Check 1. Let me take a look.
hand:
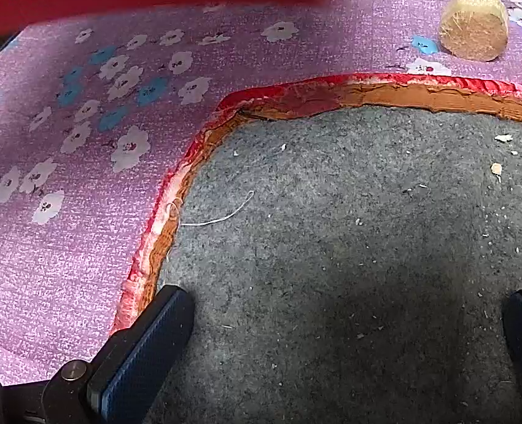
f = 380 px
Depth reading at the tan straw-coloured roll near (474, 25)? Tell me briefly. Approximately 15.2 cm.
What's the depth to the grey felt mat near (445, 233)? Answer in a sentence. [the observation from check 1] That's 11.6 cm.
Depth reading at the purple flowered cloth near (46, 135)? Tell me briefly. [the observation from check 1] Close to 20.6 cm.
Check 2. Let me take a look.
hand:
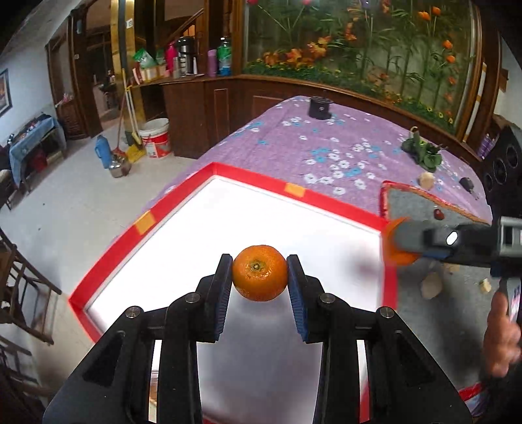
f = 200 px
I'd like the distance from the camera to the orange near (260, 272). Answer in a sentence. Its depth is about 10.3 cm.
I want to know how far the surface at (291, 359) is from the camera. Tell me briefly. Somewhere near 12.8 cm.
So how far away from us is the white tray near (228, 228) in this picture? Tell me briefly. About 22.6 cm from the camera.
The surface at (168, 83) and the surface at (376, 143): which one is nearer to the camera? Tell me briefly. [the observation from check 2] The surface at (376, 143), it seems.
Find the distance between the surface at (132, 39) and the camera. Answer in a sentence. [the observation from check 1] It's roughly 24.8 cm from the lens.
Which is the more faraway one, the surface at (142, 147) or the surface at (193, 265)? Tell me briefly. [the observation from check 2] The surface at (142, 147), I'd say.
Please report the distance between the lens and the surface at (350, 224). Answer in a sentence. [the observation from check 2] It's about 24.0 cm away.
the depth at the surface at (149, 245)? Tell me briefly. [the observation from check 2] Estimated at 19.8 cm.
